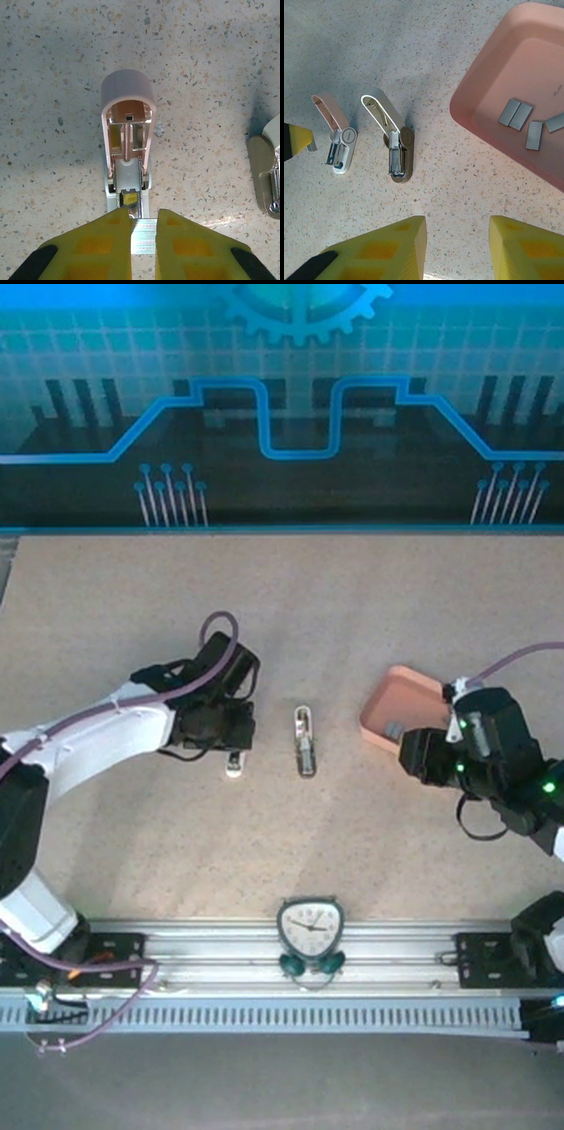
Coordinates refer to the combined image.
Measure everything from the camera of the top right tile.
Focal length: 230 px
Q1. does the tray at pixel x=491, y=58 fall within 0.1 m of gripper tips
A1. No

